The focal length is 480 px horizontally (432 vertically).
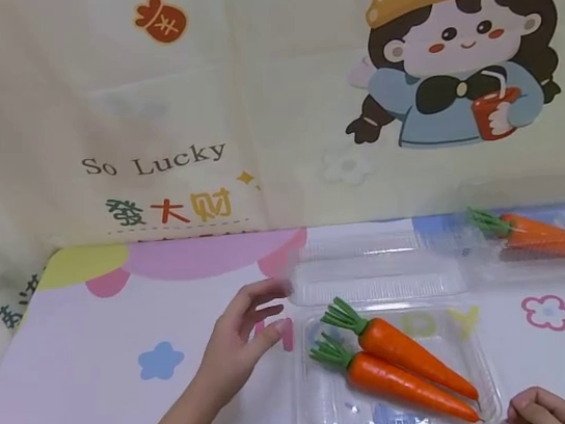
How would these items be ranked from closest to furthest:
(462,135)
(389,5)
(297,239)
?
(389,5), (462,135), (297,239)

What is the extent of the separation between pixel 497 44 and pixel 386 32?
14.3 centimetres

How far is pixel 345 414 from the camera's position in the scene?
1.883 ft

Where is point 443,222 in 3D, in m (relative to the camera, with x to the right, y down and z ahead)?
(0.256, 0.018, 0.761)

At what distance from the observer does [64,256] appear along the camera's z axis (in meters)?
0.828

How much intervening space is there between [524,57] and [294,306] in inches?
18.17

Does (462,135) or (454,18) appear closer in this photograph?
(454,18)

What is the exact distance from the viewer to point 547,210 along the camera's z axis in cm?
74.5

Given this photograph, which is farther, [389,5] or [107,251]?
[107,251]

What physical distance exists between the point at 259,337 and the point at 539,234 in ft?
1.385

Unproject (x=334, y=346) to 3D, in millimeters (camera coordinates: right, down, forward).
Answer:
(64, 185, 604)

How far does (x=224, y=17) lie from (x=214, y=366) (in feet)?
1.421

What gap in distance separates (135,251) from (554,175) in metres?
0.674

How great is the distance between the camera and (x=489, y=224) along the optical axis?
0.670 metres

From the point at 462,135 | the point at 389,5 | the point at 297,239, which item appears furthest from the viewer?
the point at 297,239

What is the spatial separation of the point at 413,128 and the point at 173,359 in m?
0.483

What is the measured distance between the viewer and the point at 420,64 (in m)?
0.598

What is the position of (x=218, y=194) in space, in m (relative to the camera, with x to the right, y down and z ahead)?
(-0.100, -0.030, 0.749)

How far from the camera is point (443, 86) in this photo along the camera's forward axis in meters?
0.623

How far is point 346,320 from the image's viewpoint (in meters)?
0.584

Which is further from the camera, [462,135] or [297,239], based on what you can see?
[297,239]

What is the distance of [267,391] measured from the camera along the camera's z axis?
23.50 inches

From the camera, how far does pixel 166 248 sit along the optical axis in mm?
814
